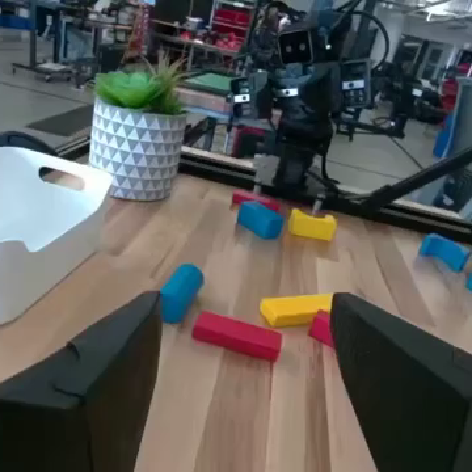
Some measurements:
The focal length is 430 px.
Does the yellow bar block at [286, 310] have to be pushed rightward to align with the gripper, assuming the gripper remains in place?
No
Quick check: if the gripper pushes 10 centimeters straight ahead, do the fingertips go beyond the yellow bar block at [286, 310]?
No
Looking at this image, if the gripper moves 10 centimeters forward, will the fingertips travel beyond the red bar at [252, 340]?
No
